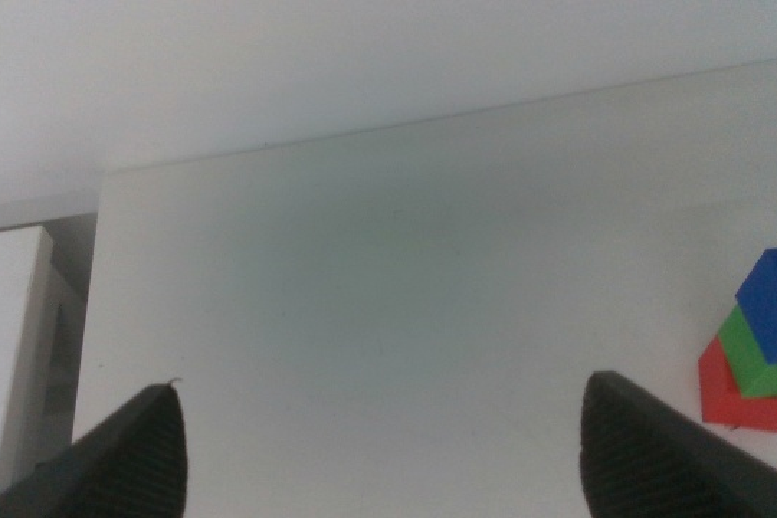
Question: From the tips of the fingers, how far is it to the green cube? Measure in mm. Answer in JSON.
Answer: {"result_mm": 385}

